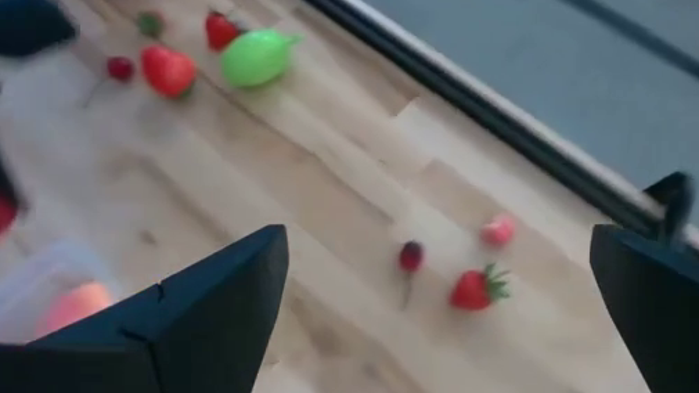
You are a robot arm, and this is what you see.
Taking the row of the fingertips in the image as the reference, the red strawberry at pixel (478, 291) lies below it.
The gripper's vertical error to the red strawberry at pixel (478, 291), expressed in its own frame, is 16.1cm down.
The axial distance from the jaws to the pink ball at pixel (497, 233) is 24.3cm.
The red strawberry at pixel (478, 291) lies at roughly 35.6cm from the camera.
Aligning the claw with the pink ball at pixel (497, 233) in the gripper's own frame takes 6.2cm to the right and 13.0cm down.
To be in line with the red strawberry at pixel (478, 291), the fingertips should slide 4.2cm to the right.
